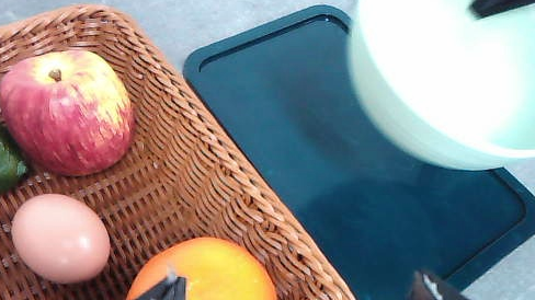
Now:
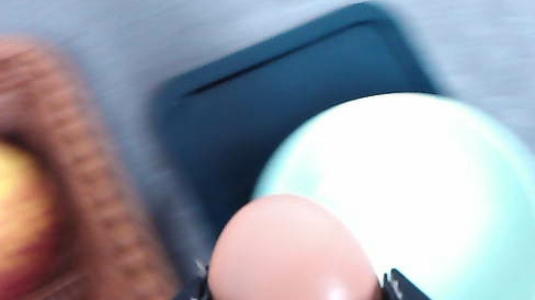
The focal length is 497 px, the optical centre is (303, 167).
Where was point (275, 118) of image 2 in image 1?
[269, 72]
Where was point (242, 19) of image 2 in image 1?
[236, 19]
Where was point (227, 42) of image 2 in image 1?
[228, 32]
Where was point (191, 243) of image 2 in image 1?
hidden
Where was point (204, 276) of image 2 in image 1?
on the gripper
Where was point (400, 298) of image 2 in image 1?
on the gripper
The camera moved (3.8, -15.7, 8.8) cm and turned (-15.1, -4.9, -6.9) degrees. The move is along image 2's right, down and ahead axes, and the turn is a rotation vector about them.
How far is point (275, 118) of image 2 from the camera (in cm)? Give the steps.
In image 1: (269, 72)
Lens distortion: small
Without the rotation = (269, 72) rotated by (15.1, 4.9, 6.9) degrees = (332, -75)
Shift in y = -75 - 118 = -193 px
Pixels from centre = -75 - 167 = -242 px
Depth = (focal length · move down - pixels from centre · move ahead) / shift = (497 · (-15.7) - (-242) · 8.8) / (-193) = (-7802.9 - (-2129.6)) / (-193) = -5673.3 / (-193) = 29.4 cm
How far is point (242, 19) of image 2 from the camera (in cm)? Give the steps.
In image 1: (236, 19)
Lens distortion: small
Without the rotation = (236, 19) rotated by (15.1, 4.9, 6.9) degrees = (302, -143)
Shift in y = -143 - 19 = -162 px
Pixels from centre = -143 - 167 = -310 px
Depth = (focal length · move down - pixels from centre · move ahead) / shift = (497 · (-15.7) - (-310) · 8.8) / (-162) = (-7802.9 - (-2728)) / (-162) = -5074.9 / (-162) = 31.3 cm
